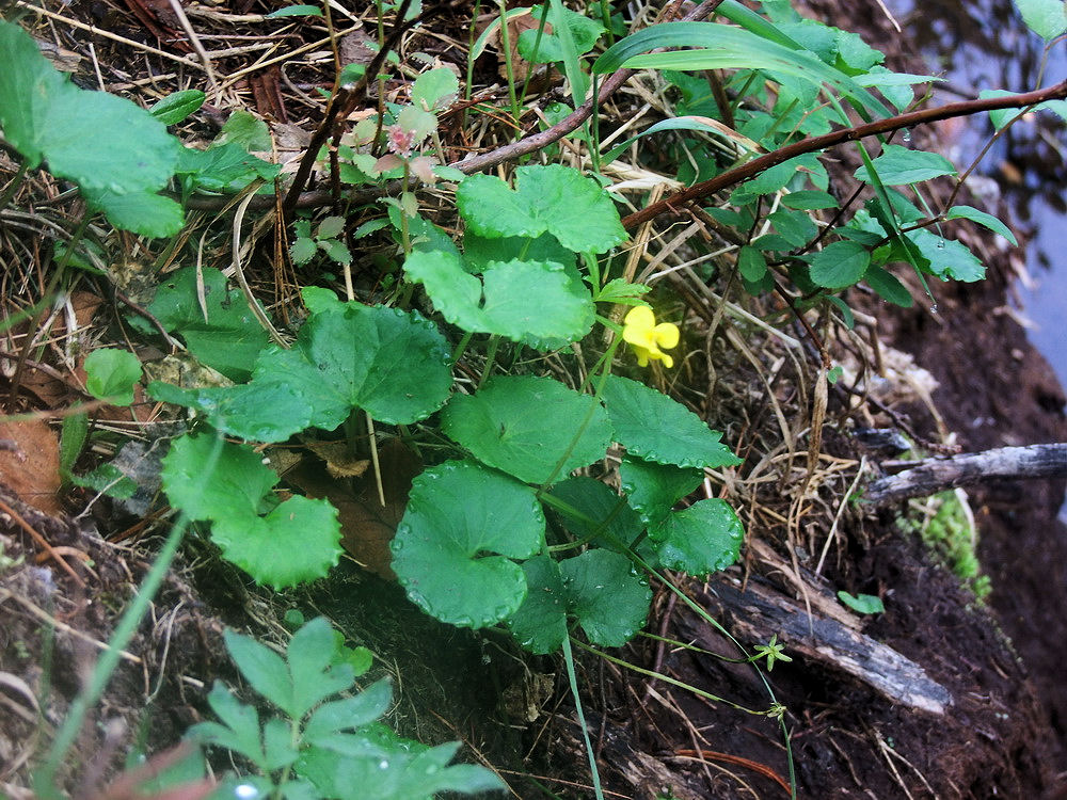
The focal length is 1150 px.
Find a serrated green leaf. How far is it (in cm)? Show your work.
Location: (364, 365)
Edges: (257, 363), (449, 369)
Apparent size = √((449 − 257)² + (369 − 363)²) = 192 px
True size ≈ 4.3 cm
Distance = focal length × true size ÷ apparent size = 1150 × 4.3 ÷ 192 = 25.8 cm
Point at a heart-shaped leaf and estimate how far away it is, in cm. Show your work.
Location: (467, 542)
Edges: (455, 623), (478, 465)
Apparent size = √((478 − 455)² + (623 − 465)²) = 160 px
True size ≈ 3.4 cm
Distance = focal length × true size ÷ apparent size = 1150 × 3.4 ÷ 160 = 24.4 cm
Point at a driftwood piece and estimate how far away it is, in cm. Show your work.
Location: (824, 643)
Edges: (711, 590), (952, 701)
Apparent size = √((952 − 711)² + (701 − 590)²) = 265 px
True size ≈ 7.4 cm
Distance = focal length × true size ÷ apparent size = 1150 × 7.4 ÷ 265 = 32.1 cm
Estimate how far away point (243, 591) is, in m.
0.24
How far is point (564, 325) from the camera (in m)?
0.24
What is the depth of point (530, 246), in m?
0.28
